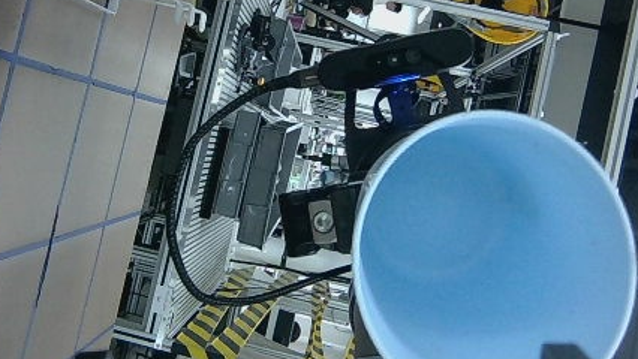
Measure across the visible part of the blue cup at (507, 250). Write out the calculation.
Real size ≈ 8.2 cm
Opposite edges: (373, 340), (610, 182)
Size in pixels = sqrt((610 - 373)^2 + (340 - 182)^2) = 285 px
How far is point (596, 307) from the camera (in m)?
0.200
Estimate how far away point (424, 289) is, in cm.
23.9
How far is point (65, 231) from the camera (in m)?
1.053
